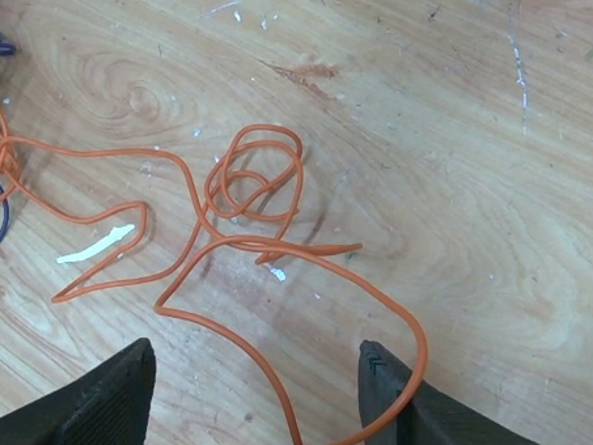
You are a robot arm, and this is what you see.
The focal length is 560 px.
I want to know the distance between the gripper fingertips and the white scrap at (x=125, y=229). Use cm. 8.9 cm
